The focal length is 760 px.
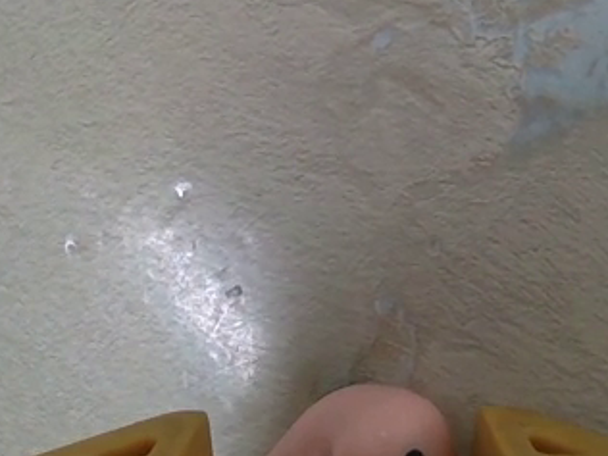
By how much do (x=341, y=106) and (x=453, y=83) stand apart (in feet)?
0.048

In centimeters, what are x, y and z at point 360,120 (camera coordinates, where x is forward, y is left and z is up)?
(9.6, -0.7, 1.4)

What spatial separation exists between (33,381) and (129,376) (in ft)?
0.057

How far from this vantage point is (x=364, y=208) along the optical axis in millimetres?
97

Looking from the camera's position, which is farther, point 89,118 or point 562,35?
point 89,118

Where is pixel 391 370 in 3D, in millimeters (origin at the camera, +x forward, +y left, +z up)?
(99, -11, -18)

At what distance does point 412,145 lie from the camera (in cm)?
9.4

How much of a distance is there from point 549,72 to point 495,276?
0.025m

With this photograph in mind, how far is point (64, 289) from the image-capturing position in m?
0.116

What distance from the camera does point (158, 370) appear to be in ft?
0.366

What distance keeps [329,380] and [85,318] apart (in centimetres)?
3.9

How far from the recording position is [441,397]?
3.83 inches

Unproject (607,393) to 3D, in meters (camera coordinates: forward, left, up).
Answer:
(0.090, -0.036, -0.020)

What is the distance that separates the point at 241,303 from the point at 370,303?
1.8 centimetres

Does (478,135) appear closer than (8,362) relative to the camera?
Yes

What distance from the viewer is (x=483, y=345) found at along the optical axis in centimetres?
9.4

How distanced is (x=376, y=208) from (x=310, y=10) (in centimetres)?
2.7

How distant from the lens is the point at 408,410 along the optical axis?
8.9 cm

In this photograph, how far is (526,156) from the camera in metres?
0.089

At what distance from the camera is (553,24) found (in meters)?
0.086

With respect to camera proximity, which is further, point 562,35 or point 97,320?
point 97,320
